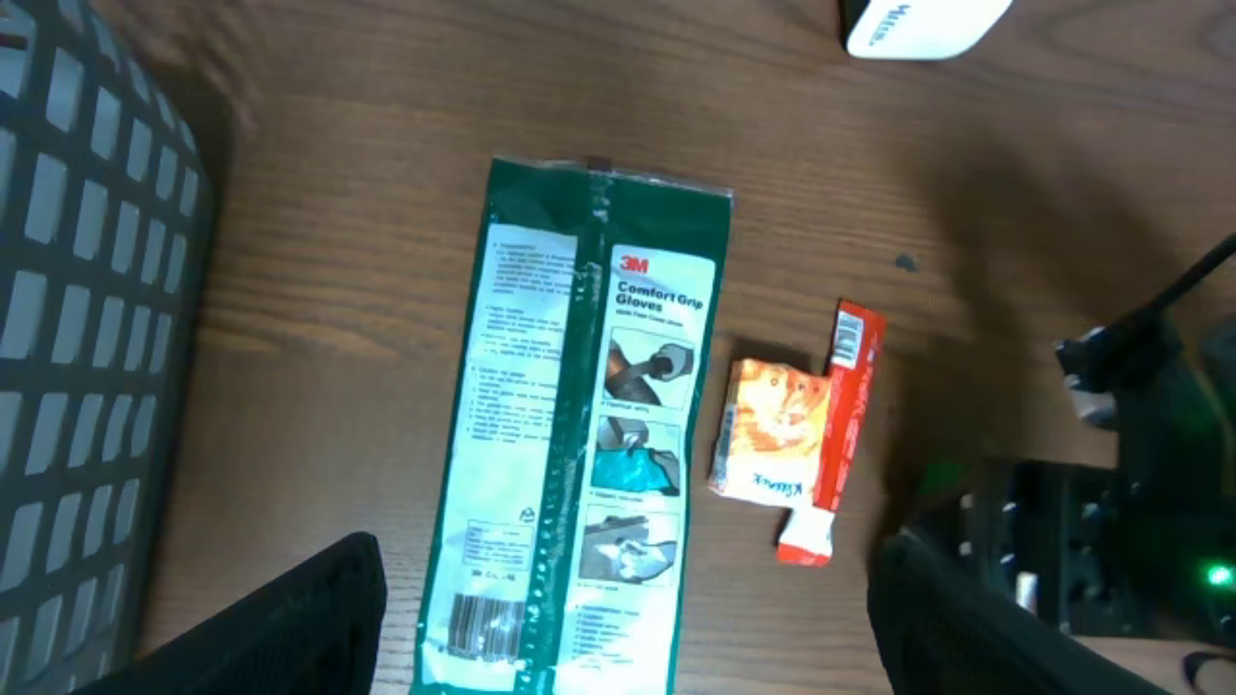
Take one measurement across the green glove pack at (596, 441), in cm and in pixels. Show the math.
True span ~ 12.8 cm
Endpoints: (452, 423), (690, 453)
Apparent span = sqrt((690 - 452)**2 + (453 - 423)**2) = 240 px
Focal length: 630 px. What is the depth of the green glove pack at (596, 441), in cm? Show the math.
Distance = focal length * true span / apparent span = 630 * 12.8 / 240 = 33.6 cm
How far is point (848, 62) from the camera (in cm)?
40.0
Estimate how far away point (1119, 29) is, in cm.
43.6
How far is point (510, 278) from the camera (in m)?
0.340
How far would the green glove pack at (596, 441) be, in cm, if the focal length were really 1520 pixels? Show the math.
Distance = focal length * true span / apparent span = 1520 * 12.8 / 240 = 81.1 cm
